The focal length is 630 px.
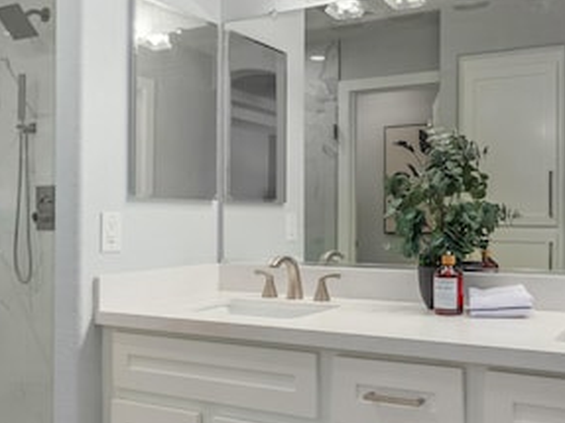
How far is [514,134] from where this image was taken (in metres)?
1.91

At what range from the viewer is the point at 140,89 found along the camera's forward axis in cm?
224

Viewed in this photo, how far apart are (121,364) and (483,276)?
3.84 feet

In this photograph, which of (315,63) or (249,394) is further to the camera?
(315,63)

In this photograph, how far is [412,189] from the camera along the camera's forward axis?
1.97 m

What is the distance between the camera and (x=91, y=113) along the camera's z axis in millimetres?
2084

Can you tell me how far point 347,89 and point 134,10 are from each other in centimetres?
77

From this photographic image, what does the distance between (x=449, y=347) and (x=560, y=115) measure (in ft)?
2.86

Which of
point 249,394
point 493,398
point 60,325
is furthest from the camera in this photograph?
point 60,325

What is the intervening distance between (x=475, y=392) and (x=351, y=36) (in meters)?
1.37

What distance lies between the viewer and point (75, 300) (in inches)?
80.8

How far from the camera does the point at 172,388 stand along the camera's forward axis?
1.90 meters

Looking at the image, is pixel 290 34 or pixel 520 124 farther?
pixel 290 34

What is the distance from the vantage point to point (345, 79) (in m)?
2.29

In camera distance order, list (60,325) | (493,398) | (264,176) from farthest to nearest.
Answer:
(264,176) > (60,325) > (493,398)

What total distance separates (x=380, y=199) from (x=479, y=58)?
58cm

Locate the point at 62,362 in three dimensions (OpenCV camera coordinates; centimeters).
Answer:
(-68, 48, 209)

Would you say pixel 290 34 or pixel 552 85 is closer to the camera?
pixel 552 85

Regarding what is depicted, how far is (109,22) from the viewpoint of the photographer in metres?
2.14

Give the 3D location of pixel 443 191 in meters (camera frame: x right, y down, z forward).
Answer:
(0.50, -0.06, 1.91)

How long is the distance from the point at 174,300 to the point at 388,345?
3.34 ft

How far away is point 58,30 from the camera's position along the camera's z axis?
2102mm

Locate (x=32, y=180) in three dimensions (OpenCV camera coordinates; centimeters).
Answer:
(-92, -12, 250)
